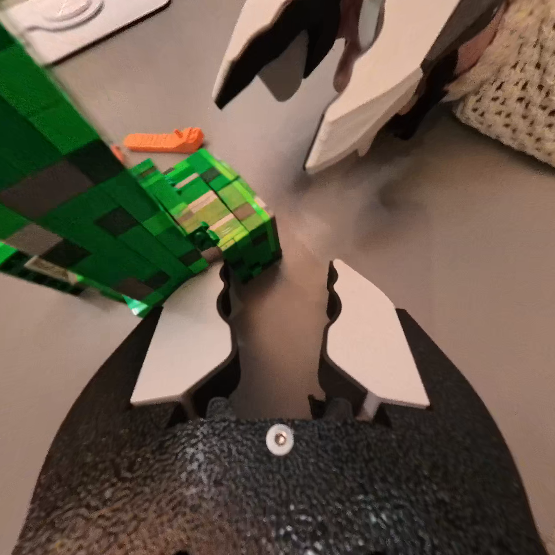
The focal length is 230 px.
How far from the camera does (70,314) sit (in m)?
0.16

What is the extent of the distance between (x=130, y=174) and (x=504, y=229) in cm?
21.3

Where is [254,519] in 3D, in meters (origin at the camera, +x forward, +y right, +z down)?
(0.039, -0.004, 0.041)

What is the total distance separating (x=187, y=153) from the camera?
0.20m

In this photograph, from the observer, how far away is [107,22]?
28.2 centimetres

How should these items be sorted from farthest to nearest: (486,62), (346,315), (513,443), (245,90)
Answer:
1. (245,90)
2. (486,62)
3. (513,443)
4. (346,315)

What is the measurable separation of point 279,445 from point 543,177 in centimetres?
24.8

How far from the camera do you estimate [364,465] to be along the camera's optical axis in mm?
46

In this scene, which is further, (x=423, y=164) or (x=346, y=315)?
(x=423, y=164)

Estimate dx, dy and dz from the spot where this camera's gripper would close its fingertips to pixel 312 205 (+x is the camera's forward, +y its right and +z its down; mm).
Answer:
(31, 25, -45)

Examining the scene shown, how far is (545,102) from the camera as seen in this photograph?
0.15 meters

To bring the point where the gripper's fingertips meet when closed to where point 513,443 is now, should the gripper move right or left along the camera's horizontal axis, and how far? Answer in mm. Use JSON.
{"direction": "right", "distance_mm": 117}

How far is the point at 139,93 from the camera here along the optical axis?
23.7 cm

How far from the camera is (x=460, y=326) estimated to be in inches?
5.39

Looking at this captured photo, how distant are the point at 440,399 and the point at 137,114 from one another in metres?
0.31

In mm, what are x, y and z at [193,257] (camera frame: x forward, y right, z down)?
(98, -35, -8)

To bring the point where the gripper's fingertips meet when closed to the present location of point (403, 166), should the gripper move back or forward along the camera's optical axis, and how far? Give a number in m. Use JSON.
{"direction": "forward", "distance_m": 0.037}

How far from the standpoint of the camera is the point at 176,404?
0.06 m

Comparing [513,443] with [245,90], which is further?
[245,90]

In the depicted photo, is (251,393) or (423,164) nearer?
(251,393)

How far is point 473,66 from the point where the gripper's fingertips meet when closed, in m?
0.18

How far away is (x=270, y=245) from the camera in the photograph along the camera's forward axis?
0.14 metres

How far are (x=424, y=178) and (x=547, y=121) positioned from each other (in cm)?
7.3

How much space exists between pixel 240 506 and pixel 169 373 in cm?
3.7

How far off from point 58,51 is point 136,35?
0.09 m

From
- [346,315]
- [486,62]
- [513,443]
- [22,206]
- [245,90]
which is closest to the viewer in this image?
[22,206]

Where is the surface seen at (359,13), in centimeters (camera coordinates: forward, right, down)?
(13.7, 4.8, -15.5)
